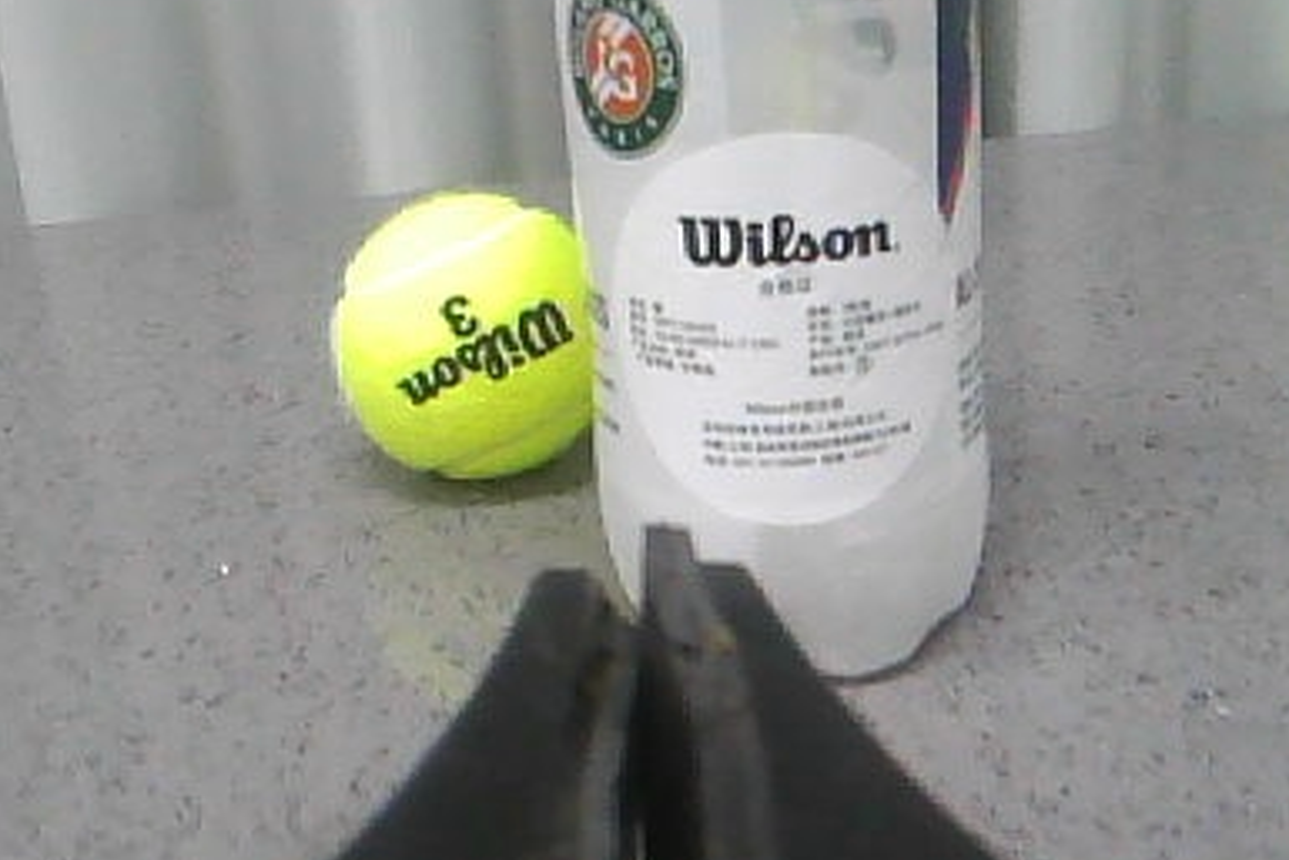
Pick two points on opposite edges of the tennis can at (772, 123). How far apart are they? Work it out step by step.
Actual size ~ 7.1 cm
Edge pixels: (565, 128), (980, 119)
Size in the image = sqrt((980 - 565)**2 + (128 - 119)**2) = 415 px
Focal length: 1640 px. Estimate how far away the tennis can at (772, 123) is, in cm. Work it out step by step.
Depth = focal length * actual size / size in the image = 1640 * 7.1 / 415 = 28.1 cm
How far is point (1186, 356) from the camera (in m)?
0.432
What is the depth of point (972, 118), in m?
0.282
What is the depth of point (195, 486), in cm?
40.6
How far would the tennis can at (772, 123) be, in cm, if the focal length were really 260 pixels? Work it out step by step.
Depth = focal length * actual size / size in the image = 260 * 7.1 / 415 = 4.4 cm
